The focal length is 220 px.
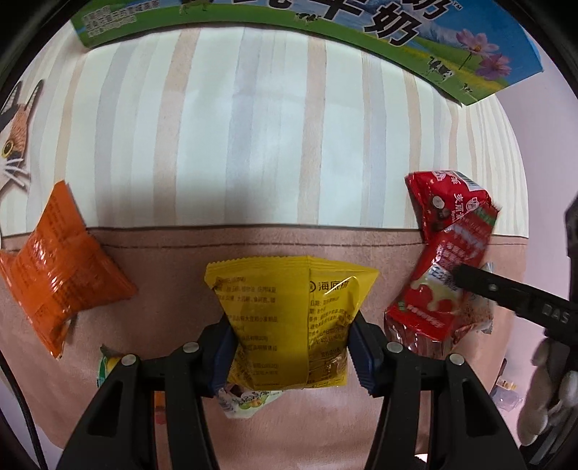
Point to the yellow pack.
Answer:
(289, 318)

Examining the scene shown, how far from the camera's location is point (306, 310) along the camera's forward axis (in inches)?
3.47

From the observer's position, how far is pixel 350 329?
0.093 m

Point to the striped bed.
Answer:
[253, 127]

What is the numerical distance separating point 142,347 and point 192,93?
178 millimetres

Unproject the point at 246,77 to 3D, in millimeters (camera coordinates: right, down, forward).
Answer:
(-28, -106, 110)

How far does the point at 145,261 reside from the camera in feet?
0.405

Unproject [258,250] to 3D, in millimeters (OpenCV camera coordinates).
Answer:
(-20, 3, 141)

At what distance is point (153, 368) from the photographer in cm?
6.2

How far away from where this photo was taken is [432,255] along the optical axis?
16.1 cm

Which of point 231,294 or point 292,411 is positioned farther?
point 292,411

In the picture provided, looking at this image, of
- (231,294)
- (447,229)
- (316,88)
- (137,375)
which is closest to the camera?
(137,375)

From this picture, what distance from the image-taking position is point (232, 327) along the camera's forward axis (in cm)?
9.0

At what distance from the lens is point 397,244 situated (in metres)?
0.164

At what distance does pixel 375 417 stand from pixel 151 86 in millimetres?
336

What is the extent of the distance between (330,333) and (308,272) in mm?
31

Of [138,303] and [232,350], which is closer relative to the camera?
[232,350]

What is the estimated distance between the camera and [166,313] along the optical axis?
0.129m

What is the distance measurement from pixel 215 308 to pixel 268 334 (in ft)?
0.212
